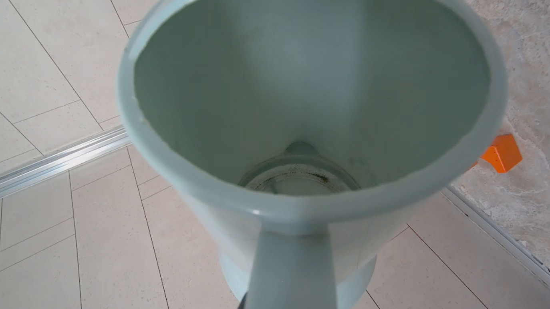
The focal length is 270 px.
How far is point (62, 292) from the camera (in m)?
0.41
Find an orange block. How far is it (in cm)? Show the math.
Position in the image: (502, 153)
Endpoints: (493, 166), (515, 141)
Span in pixels = √((515 - 493)² + (166 - 141)²) = 33 px
Actual span ≈ 3.7 cm
Distance from the camera = focal length · actual span / span in pixels = 270 · 3.7 / 33 = 30.3 cm
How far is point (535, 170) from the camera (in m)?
0.28
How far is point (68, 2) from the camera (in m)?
0.43
